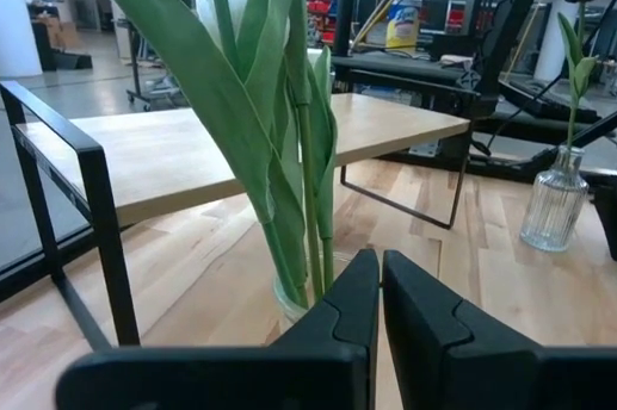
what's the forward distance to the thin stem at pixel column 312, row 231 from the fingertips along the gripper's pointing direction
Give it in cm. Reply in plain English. To be level with the thin stem at pixel column 312, row 231, the gripper must still advance 5.1 centimetres.
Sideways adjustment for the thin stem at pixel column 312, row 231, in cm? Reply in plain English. Measured left/right from the fingertips, the thin stem at pixel column 312, row 231 sits 2.4 centimetres left.
